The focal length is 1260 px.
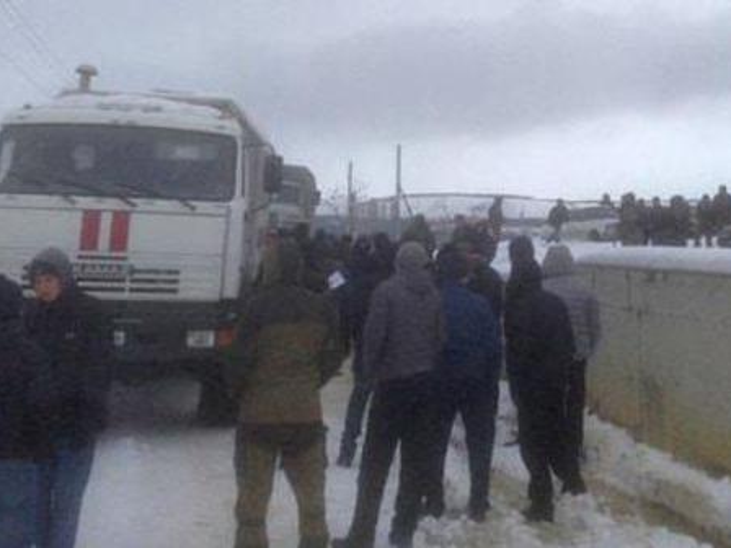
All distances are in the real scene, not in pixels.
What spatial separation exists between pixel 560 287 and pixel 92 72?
8328mm

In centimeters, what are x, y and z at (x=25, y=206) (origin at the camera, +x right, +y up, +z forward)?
(-311, 62, 1156)

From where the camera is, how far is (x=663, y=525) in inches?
338

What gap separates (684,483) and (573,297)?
1571 mm

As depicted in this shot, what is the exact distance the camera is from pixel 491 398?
835 centimetres

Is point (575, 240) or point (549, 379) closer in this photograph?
point (549, 379)

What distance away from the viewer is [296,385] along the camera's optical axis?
6.51 meters

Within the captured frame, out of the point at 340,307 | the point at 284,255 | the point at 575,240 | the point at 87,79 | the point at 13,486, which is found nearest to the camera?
the point at 13,486

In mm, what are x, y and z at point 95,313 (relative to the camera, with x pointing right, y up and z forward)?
(-1381, -205, 6468)

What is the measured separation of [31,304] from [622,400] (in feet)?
20.8

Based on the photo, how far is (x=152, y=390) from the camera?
16115mm

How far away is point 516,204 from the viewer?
2936 centimetres

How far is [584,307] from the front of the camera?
30.8 ft

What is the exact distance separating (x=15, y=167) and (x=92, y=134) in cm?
77

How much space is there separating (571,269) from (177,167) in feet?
14.1

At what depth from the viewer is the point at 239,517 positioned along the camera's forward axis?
6544mm

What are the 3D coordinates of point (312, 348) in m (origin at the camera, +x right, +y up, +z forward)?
(-0.28, -0.39, 6.58)

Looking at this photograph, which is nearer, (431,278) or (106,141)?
(431,278)

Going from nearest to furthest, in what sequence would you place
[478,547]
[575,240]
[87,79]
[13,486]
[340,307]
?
[13,486] → [478,547] → [340,307] → [87,79] → [575,240]

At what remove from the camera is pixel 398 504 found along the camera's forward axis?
759 centimetres

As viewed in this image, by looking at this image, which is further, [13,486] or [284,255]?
[284,255]

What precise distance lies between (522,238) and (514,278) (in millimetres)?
344

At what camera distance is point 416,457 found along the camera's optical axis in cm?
749
